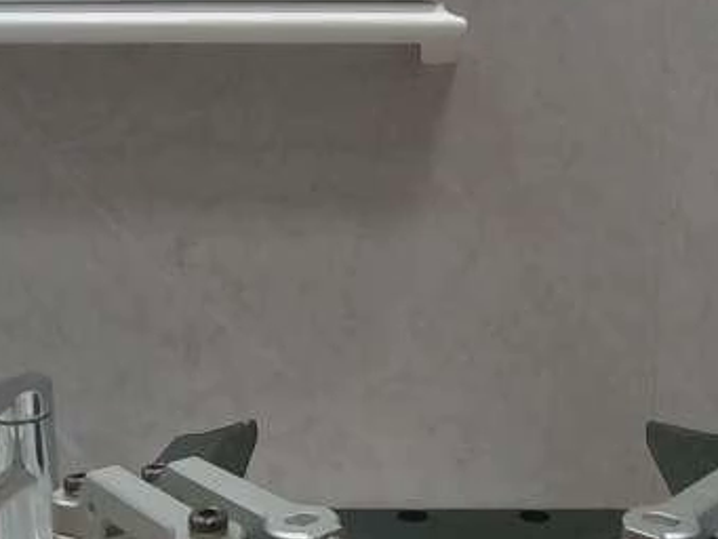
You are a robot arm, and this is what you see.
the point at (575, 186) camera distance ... 631mm
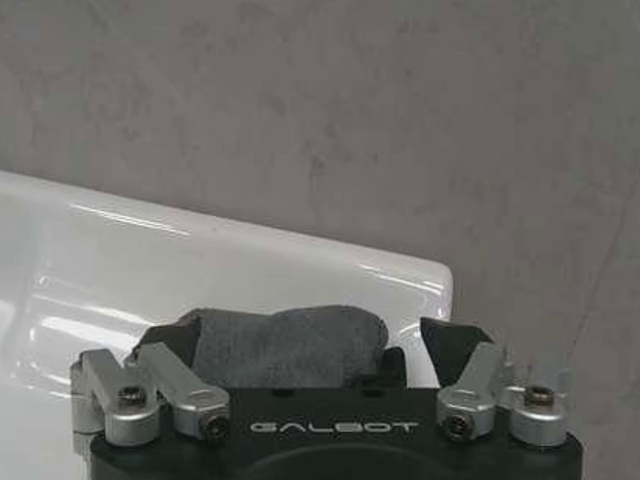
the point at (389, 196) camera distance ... 319mm
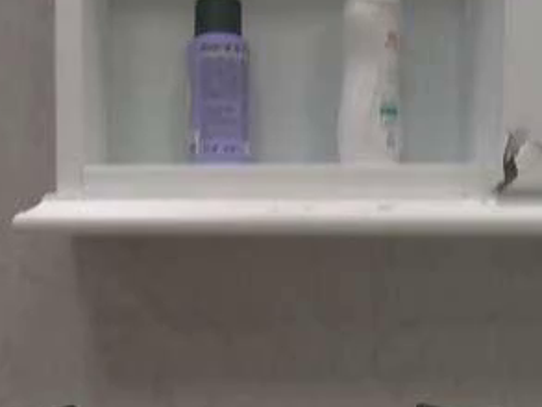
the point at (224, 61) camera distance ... 485mm
